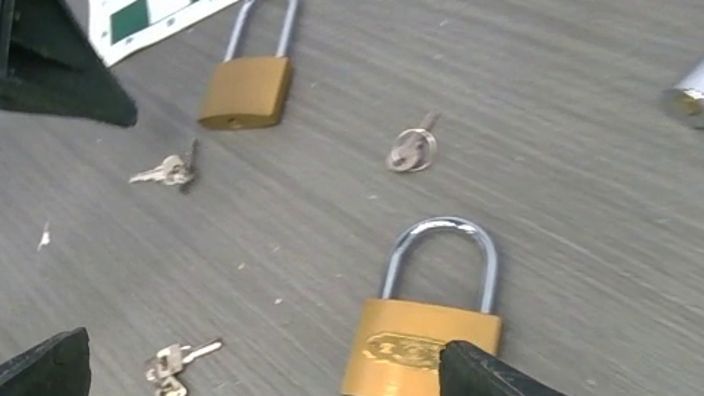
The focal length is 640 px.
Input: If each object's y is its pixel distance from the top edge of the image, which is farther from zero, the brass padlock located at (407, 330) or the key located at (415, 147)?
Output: The brass padlock
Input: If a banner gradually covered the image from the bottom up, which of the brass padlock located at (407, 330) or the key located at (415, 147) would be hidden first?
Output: The brass padlock
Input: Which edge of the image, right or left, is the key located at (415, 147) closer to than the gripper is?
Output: Right
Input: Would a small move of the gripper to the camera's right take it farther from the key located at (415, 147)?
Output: No
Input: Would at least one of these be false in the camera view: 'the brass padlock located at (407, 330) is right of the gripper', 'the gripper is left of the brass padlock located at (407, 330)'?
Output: No
